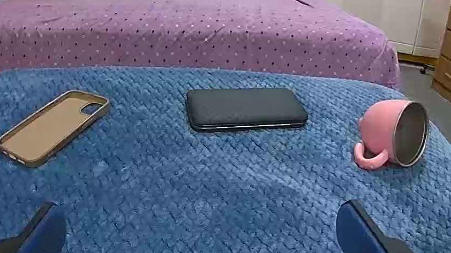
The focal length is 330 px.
An arrow in the image starts at the pink cup and ends at the black phone. Ignoring vertical movement, which way does it point, left or right?
A) right B) left
Answer: B) left
Looking at a see-through print of this image from the printed side, is the pink cup to the right or left of the black phone?
A) left B) right
Answer: B) right
If I add a logo on one half, which half makes it overlap the part of the tan phone case located at (43, 133), right or left?
A) left B) right
Answer: A) left
